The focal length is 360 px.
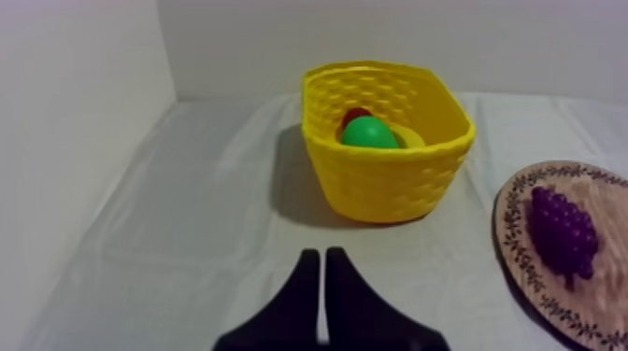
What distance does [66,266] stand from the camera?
0.396 m

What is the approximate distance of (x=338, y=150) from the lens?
34.4 centimetres

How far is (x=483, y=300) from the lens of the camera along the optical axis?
0.323 meters

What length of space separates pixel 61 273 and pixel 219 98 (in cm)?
48.2

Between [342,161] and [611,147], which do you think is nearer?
[342,161]

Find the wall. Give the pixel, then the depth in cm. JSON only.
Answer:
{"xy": [392, 37], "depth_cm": 64.3}

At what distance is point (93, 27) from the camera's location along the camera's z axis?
44.7 cm

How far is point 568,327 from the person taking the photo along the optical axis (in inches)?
10.44

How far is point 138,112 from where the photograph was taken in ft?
1.973

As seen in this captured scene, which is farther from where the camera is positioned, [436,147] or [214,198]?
[214,198]

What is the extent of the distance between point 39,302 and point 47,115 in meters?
0.240

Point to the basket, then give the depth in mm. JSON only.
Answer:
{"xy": [388, 182], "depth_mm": 366}

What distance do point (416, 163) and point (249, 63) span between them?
47.2cm

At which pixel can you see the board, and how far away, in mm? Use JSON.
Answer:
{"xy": [612, 206], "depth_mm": 387}

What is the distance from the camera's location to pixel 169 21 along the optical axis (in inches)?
25.67

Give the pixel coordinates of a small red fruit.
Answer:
(355, 113)

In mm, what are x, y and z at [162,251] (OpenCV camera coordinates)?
(-186, 90, 411)

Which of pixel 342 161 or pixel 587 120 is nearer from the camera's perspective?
pixel 342 161

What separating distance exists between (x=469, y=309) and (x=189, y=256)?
0.315 meters

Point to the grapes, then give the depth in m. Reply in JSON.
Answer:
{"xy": [563, 229], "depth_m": 0.331}

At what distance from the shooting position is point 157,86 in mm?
663

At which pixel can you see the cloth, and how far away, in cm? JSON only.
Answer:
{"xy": [187, 215], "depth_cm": 46.0}

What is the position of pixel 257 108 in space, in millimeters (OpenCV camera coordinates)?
(-107, -133, 675)
